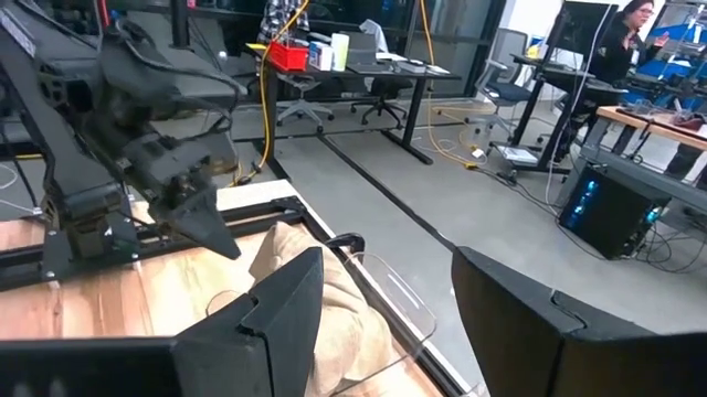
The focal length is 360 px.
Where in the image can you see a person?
[634,22]

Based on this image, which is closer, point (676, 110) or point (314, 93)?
point (676, 110)

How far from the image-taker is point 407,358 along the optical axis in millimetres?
516

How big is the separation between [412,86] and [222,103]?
3.628 metres

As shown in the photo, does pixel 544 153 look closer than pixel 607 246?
No

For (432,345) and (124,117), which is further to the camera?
(432,345)

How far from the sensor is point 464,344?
1.593 metres

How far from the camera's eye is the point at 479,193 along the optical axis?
2864mm

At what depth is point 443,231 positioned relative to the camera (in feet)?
7.672

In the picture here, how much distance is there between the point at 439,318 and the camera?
1701 millimetres

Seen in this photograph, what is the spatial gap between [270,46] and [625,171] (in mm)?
2514

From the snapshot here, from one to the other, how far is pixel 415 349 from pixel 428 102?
4628 mm

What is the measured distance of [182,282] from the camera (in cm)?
57.9

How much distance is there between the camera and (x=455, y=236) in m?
2.312

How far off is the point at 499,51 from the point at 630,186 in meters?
2.331

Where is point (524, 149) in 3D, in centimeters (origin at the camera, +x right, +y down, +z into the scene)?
(157.8, -47.1, 342.2)

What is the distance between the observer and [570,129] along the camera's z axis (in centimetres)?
300.7

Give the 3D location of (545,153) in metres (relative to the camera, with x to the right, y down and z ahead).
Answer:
(1.649, -0.397, 3.168)
